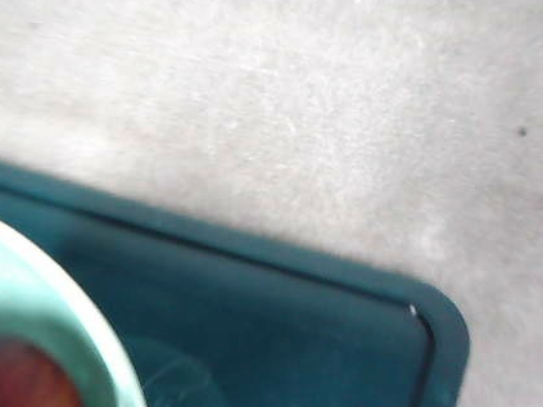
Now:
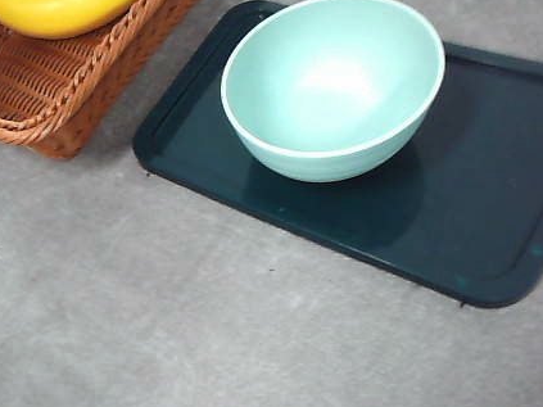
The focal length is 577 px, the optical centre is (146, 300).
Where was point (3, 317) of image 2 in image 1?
out of view
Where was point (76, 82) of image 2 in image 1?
out of view
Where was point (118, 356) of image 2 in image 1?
out of view
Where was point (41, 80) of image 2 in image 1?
out of view
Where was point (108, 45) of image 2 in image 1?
out of view
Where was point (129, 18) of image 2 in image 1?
out of view
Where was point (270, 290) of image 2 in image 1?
out of view
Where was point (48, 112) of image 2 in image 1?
out of view
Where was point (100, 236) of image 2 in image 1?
out of view
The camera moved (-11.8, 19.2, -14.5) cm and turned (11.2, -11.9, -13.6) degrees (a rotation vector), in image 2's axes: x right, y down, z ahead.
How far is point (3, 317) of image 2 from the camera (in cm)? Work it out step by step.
Same point in image 1: out of view, so can't triangulate
Depth ≈ 39.2 cm
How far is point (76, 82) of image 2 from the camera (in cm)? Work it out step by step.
Same point in image 1: out of view, so can't triangulate
Depth ≈ 37.8 cm
